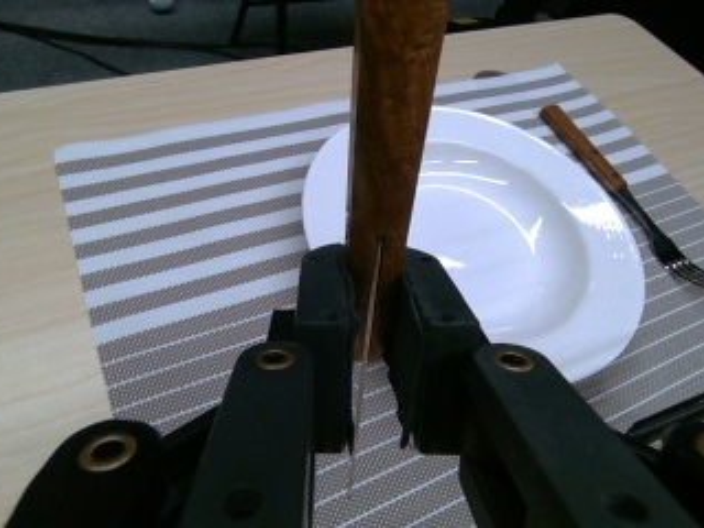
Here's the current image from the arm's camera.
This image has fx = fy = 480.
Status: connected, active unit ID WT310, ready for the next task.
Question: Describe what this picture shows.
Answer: A black gripper holds a utensil with a brown wooden handle above a light wood table, where a white plate and a fork sit on a striped placemat.

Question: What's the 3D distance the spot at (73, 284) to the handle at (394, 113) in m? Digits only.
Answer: 0.249

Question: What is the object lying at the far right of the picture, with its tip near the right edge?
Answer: It is a fork with a wooden handle.

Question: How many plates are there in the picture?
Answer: There is one plate.

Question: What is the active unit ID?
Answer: The active unit ID is WT310.

